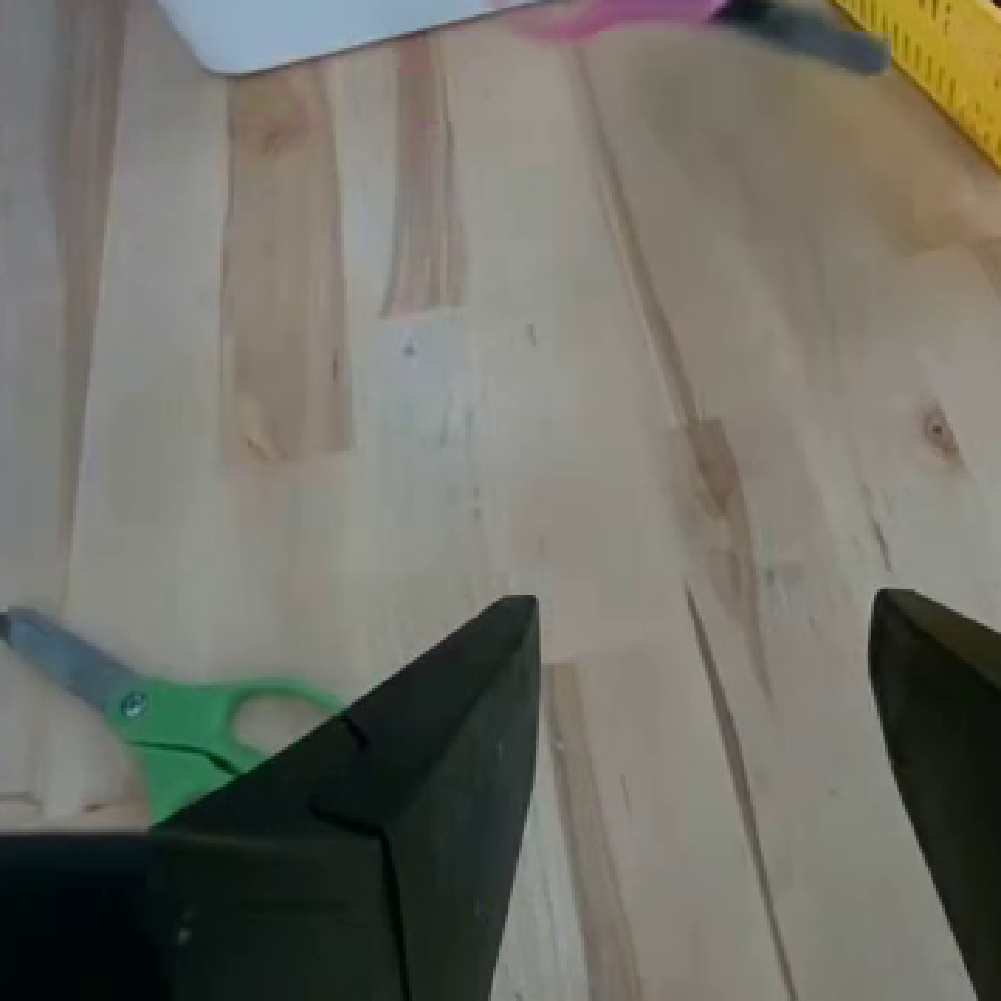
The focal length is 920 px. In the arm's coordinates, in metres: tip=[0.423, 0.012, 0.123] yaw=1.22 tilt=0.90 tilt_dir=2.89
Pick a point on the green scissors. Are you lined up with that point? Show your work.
Green scissors: pixel (170, 717)
Spot straight below the gripper: (745, 837)
Offset right in the image: about -0.147 m
Offset up in the image: about 0.028 m
Image right, in the arm's axes = (cos(yaw), sin(yaw)) = (cos(1.22), sin(1.22)) = (0.344, 0.939)
Image up, in the arm's axes = (-sin(yaw), cos(yaw)) = (-0.939, 0.344)
Move = offset right * image right + offset up * image up = -0.147 * (0.344, 0.939) + 0.028 * (-0.939, 0.344) = (-0.077, -0.128) m
New position = tip + move = (0.423, 0.012) + (-0.077, -0.128) = (0.346, -0.116) m
Distance to move = sqrt((-0.077)^2 + (-0.128)^2) = 0.149 m
Lined up (within 0.02 m)? 0.149 >= 0.02, so no
